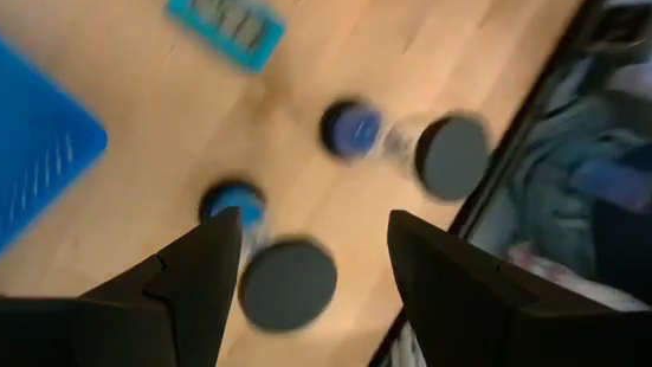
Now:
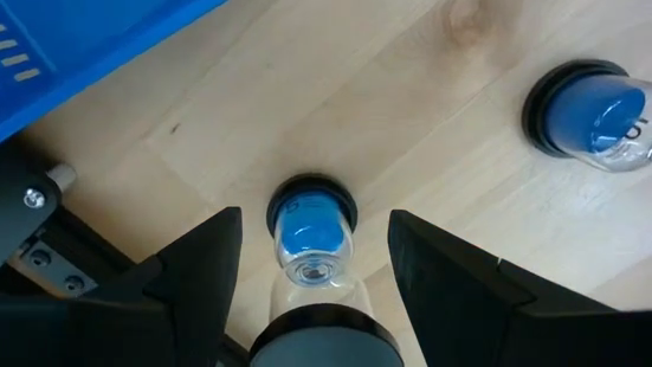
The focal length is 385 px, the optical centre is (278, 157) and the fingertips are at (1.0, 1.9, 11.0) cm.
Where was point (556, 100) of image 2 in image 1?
[335, 126]
